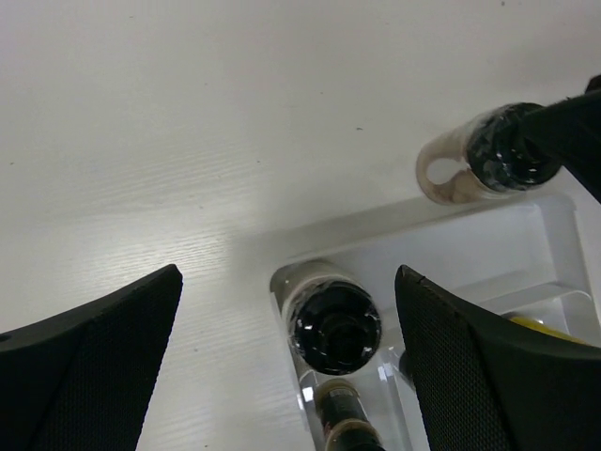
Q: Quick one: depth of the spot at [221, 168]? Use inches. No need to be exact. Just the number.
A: 13
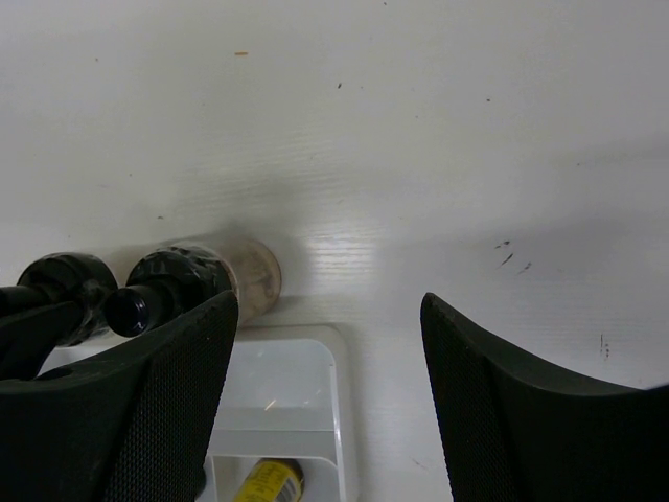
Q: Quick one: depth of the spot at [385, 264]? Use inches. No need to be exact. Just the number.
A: 12
